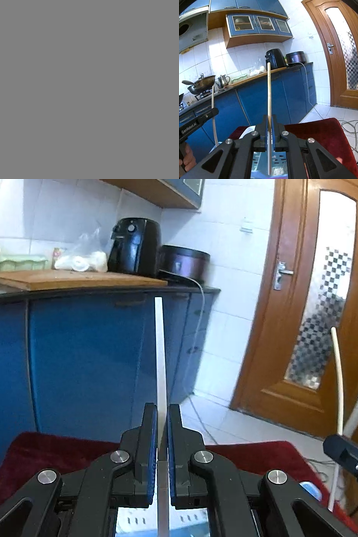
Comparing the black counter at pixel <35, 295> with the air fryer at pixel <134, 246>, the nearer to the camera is the black counter.
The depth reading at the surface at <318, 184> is 38 inches.
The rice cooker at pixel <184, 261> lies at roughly 49 inches from the camera.
